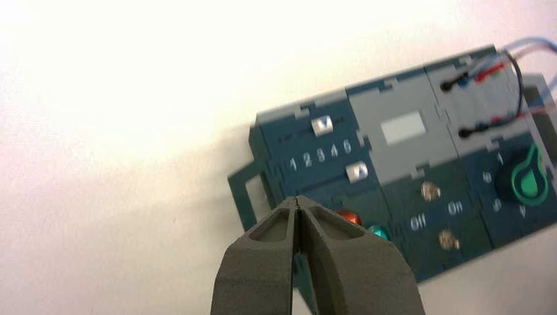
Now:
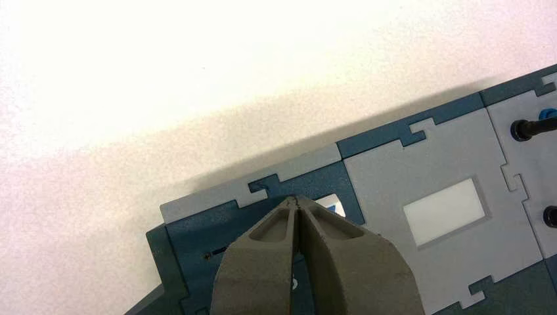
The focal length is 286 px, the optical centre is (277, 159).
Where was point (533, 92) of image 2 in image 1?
[452, 65]
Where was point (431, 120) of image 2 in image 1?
[395, 78]
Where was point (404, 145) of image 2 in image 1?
[380, 91]
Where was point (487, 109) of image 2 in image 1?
[426, 73]
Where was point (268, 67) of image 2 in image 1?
[300, 57]
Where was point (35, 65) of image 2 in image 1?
[162, 52]
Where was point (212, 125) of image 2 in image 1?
[266, 90]
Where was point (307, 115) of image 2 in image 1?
[324, 86]
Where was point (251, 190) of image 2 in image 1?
[301, 109]
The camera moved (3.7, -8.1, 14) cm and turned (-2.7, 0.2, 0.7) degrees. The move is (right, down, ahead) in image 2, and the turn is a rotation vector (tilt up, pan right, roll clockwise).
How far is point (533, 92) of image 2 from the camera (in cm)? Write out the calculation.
Same point in image 1: (452, 65)
Lens distortion: small
Without the rotation = (452, 65) rotated by (2.7, -0.2, -0.7) degrees = (452, 48)
Parallax in x = 452 - 533 = -81 px
Pixels from centre = 452 - 277 = 175 px
Depth = (focal length × move right - pixels from centre × move ahead) / parallax = (286 × 3.7 - 175 × 14) / (-81) = (1058.2 - 2450) / (-81) = -1391.8 / (-81) = 17.2 cm
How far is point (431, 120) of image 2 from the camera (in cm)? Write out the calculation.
Same point in image 1: (395, 78)
Lens distortion: small
Without the rotation = (395, 78) rotated by (2.7, -0.2, -0.7) degrees = (394, 62)
Parallax in y = 62 - 120 = -58 px
Pixels from centre = 62 - 159 = -97 px
Depth = (focal length × move down - pixels from centre × move ahead) / parallax = (286 × (-8.1) - (-97) × 14) / (-58) = (-2316.6 - (-1358)) / (-58) = -958.6 / (-58) = 16.5 cm
